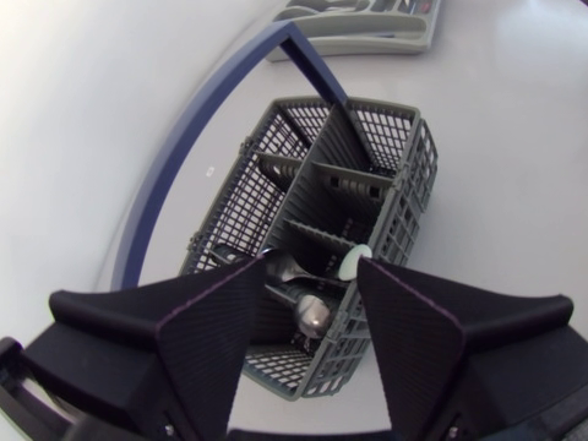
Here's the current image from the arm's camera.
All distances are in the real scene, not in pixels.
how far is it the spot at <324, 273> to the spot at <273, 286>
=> 89 millimetres
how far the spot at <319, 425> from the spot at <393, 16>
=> 581 millimetres
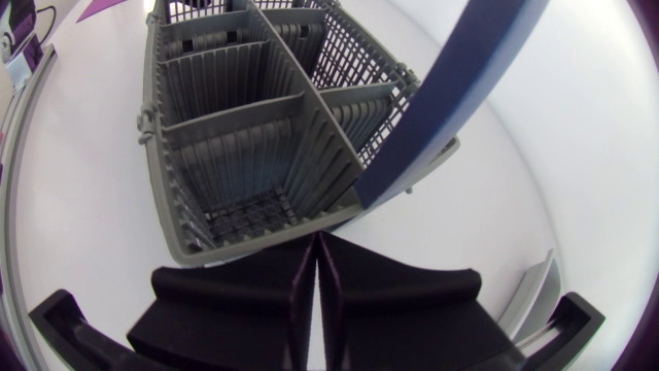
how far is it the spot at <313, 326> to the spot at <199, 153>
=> 152 millimetres
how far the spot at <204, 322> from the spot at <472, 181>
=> 351 millimetres
